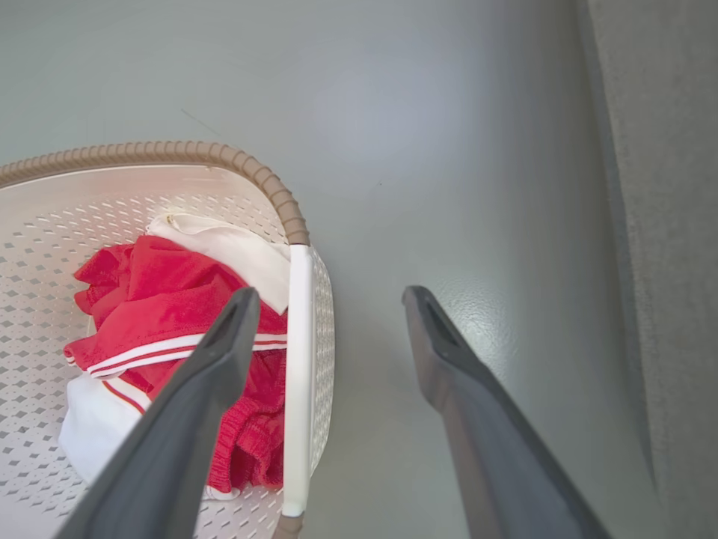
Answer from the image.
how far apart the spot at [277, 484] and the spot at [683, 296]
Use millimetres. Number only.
228
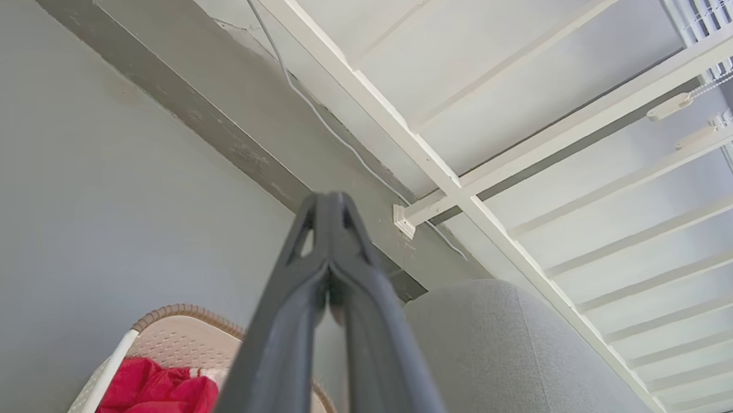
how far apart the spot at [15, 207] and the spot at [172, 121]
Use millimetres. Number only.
307
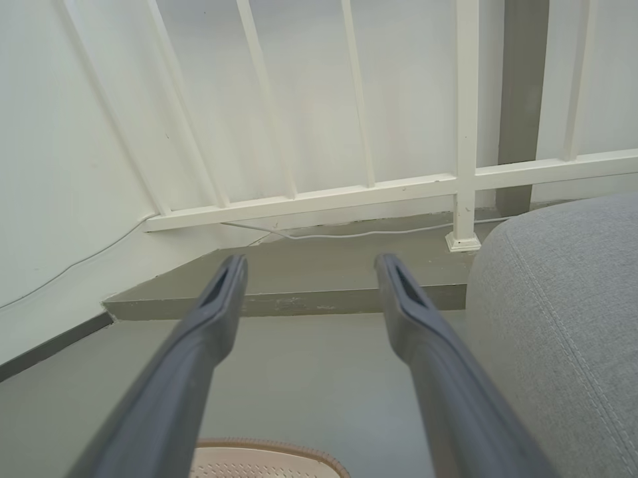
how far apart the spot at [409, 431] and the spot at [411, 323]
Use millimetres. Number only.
540
